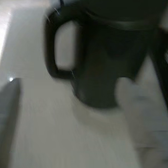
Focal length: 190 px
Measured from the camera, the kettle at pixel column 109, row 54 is 29.8 centimeters away.
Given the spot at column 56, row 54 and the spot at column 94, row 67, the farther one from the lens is the spot at column 56, row 54.
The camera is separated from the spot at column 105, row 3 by 27.3 centimeters.
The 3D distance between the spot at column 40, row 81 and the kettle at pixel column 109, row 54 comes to 22.1 centimeters.
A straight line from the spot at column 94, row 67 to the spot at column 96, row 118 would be 13.1 centimeters long.
